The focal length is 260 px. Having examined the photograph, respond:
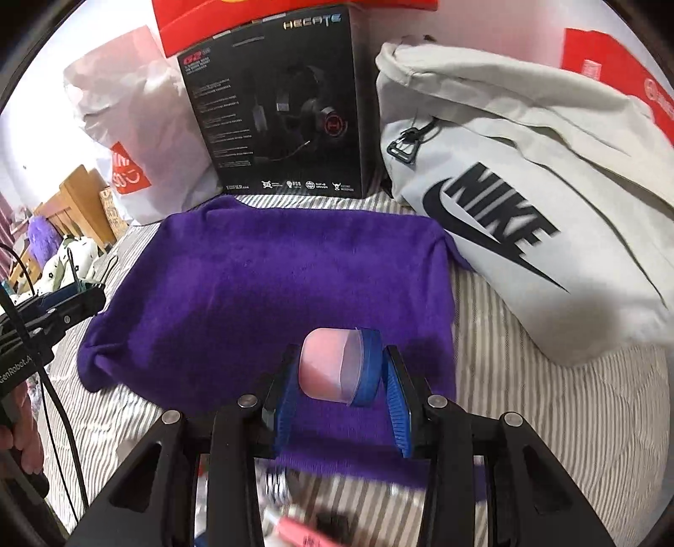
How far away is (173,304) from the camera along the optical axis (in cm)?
23.4

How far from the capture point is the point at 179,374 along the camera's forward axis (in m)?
0.189

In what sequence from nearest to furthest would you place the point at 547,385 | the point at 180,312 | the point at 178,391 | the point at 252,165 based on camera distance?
the point at 547,385 < the point at 178,391 < the point at 180,312 < the point at 252,165

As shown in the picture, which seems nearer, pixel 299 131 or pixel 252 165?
pixel 299 131

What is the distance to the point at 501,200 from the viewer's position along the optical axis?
15.4cm

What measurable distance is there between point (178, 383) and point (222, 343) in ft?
0.190

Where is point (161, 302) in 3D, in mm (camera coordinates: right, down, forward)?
(-203, 19, 238)

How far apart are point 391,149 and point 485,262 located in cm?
14.2

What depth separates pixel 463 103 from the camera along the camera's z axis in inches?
6.04

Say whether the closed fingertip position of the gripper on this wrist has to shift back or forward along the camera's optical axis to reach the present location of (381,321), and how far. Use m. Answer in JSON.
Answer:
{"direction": "forward", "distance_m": 0.075}

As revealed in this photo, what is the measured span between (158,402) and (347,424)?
0.169 m

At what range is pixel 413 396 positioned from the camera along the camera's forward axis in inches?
3.09

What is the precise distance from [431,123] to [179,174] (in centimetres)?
32.3

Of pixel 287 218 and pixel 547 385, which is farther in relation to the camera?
pixel 287 218

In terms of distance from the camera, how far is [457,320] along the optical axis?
0.668 ft

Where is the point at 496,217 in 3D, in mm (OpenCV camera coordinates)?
(113, -51, 161)

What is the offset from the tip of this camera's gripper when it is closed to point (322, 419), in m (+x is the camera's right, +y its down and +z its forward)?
(-0.015, 0.057, 0.035)

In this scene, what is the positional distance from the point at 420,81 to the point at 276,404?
0.729 feet

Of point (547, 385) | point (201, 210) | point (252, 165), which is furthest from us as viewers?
point (252, 165)

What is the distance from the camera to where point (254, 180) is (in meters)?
0.319

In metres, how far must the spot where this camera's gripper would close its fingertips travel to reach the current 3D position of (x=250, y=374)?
0.100

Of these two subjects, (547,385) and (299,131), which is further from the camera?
(299,131)

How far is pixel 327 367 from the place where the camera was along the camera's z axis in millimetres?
108

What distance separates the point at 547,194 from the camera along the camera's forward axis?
124 mm

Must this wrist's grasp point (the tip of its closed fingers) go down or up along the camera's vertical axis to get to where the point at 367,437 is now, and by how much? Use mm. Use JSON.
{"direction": "down", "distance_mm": 65}

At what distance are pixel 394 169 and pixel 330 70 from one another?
12.6cm

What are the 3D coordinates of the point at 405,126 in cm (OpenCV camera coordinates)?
(6.3, -16.3, 22.2)
